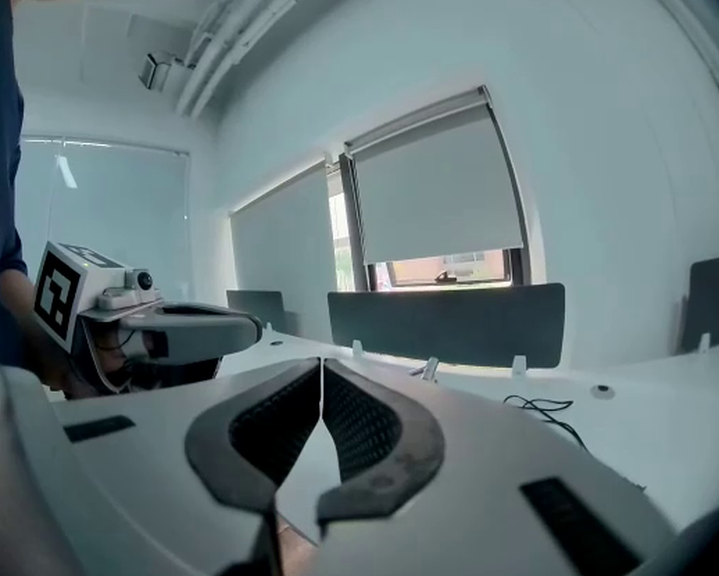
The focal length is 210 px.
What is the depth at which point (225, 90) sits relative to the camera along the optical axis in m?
1.315

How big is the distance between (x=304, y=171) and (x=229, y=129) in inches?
43.21

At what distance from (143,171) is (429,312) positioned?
2.273 metres

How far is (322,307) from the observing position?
46.91 inches

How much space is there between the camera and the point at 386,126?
33.23 inches

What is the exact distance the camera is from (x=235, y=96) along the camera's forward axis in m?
1.249

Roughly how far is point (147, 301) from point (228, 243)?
1.929 metres

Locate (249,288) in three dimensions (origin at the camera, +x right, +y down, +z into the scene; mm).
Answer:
(-921, 17, 1611)

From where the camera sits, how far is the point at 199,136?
1332 millimetres

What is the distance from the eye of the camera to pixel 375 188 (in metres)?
0.969

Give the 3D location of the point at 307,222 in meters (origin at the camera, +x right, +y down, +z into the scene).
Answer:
(-0.303, -0.383, 1.163)

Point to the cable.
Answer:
[544, 411]

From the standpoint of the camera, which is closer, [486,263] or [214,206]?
[486,263]

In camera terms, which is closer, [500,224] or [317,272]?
[500,224]

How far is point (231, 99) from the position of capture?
1.291 meters

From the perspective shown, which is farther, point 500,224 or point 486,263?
point 486,263

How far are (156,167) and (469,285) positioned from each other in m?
2.534

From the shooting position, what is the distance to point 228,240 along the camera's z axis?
1.705 meters
